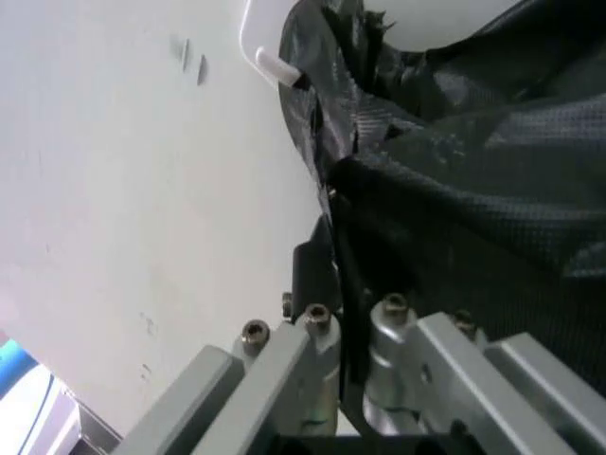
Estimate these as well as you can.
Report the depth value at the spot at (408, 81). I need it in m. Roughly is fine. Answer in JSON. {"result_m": 0.13}
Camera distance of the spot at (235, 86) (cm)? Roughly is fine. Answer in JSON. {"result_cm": 19}
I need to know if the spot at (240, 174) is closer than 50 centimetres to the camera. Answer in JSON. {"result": true}
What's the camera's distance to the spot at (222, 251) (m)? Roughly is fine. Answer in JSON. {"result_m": 0.26}
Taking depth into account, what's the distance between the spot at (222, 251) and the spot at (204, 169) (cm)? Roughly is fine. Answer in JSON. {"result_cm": 6}
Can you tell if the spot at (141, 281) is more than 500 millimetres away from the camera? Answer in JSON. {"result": false}
